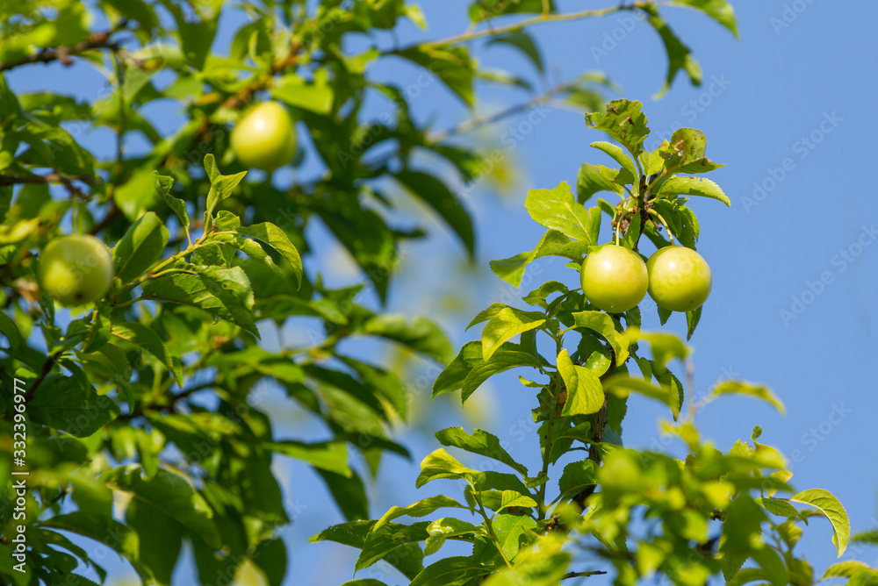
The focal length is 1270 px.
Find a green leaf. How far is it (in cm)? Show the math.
Location: (168, 499)
Opposite edges: (113, 468), (221, 542)
Size in pixels = √((221 − 113)² + (542 − 468)²) = 131 px
True size ≈ 5.9 cm
Distance = focal length × true size / size in pixels = 1270 × 5.9 / 131 = 57.2 cm
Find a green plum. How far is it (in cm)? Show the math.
Location: (75, 269)
Opposite edges: (37, 271), (112, 268)
Size in pixels = √((112 − 37)² + (271 − 268)²) = 75 px
True size ≈ 2.9 cm
Distance = focal length × true size / size in pixels = 1270 × 2.9 / 75 = 49.1 cm
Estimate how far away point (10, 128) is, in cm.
58.6
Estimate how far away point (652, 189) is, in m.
0.479
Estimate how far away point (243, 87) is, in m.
0.741
